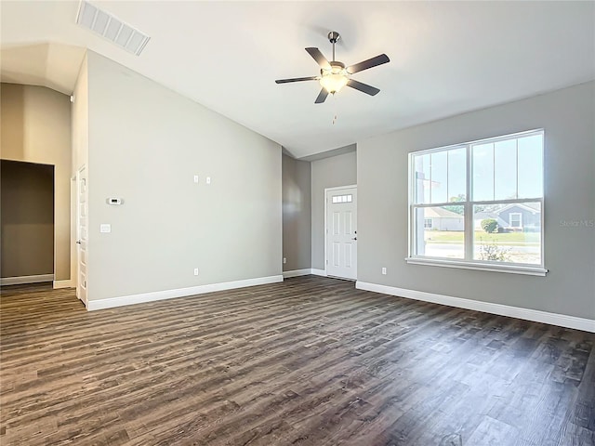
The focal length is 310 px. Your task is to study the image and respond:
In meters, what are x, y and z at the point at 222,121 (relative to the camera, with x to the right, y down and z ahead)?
(-1.46, -1.99, 6.07)

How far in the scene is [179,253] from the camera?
5.46 meters

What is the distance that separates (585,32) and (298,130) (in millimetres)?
4139

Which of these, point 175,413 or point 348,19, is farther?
point 348,19

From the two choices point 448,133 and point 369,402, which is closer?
point 369,402

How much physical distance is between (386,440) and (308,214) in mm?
6483

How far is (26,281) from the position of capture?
6.89 metres

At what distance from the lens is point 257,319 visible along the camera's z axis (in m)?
4.14

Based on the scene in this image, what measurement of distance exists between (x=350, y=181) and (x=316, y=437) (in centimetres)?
588

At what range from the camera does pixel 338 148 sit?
6629 millimetres

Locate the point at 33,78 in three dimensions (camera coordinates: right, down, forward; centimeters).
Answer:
(-471, -258, 555)

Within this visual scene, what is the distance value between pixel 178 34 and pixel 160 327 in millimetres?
3668

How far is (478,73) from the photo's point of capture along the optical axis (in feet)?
12.2

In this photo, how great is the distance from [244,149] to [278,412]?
206 inches

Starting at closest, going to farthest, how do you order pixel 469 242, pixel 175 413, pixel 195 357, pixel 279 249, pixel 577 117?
pixel 175 413 → pixel 195 357 → pixel 577 117 → pixel 469 242 → pixel 279 249

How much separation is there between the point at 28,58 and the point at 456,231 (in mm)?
7171

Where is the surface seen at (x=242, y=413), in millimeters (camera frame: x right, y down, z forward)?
(-369, 1270, 2072)

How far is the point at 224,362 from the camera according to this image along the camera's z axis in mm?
2836

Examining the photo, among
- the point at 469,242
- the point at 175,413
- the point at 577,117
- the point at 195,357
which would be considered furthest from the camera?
the point at 469,242

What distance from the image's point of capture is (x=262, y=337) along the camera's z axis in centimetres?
346

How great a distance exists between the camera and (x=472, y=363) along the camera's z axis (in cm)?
282

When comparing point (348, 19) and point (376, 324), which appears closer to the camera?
point (348, 19)

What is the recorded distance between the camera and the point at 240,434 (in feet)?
6.09
